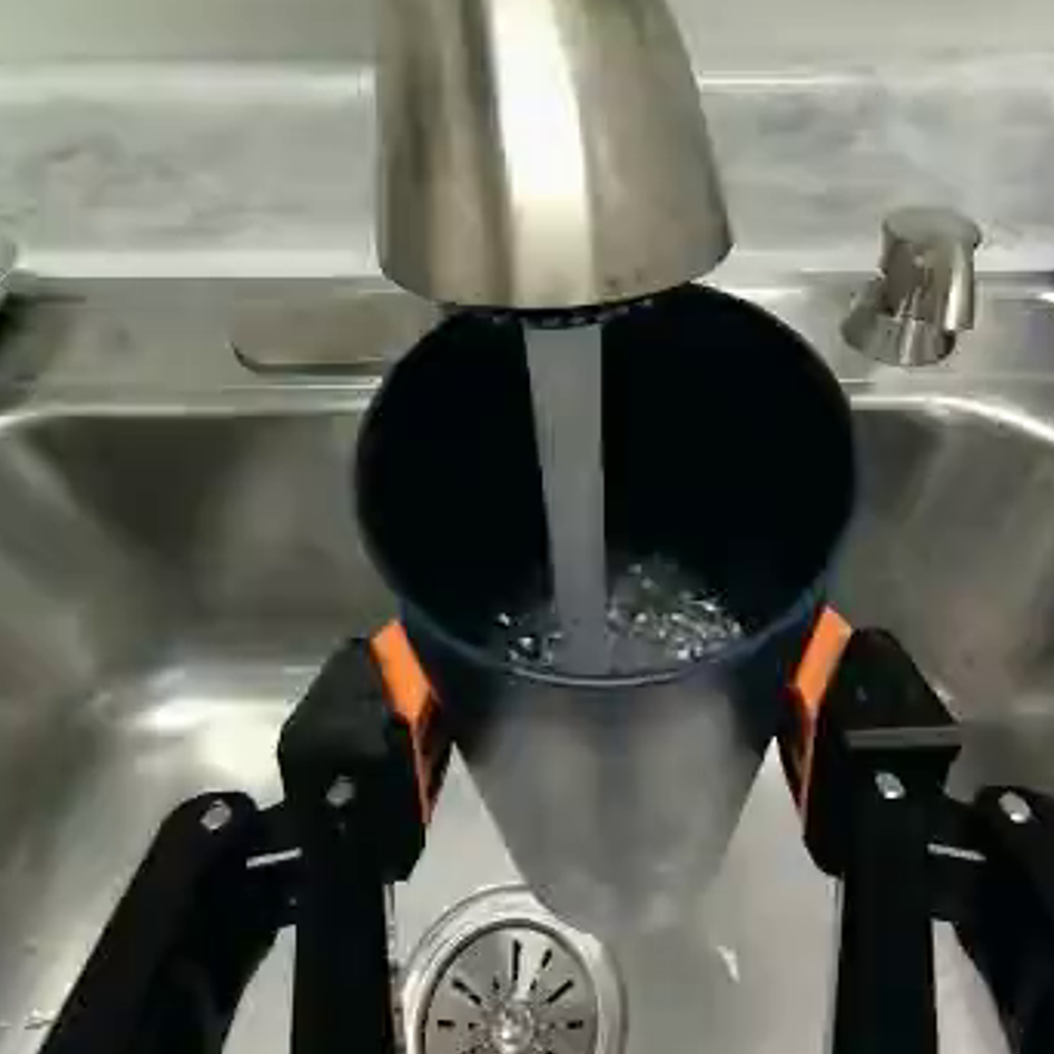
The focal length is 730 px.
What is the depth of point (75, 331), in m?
0.369
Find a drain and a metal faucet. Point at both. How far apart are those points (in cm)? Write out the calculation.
Drain: pixel (513, 996), depth ≈ 36.7 cm
Metal faucet: pixel (904, 318), depth ≈ 34.1 cm
Gap across the image ≈ 38.4 cm
Depth gap = 36.7 - 34.1 = 2.6 cm
Straight-line distance = sqrt(gap across the image^2 + depth gap^2) = sqrt(38.4^2 + 2.6^2) = 38.5 cm
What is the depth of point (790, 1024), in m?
0.350
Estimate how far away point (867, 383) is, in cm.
34.1
